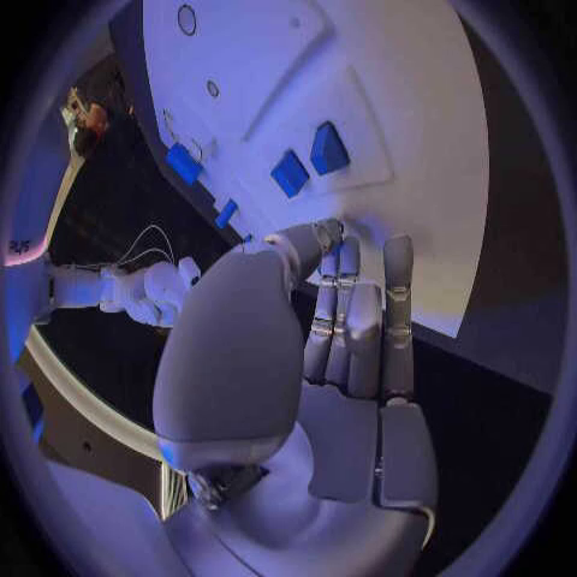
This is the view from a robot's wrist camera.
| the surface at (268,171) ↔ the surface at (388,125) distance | 11 centimeters |
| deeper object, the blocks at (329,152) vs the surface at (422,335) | the surface at (422,335) |
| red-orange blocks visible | no |
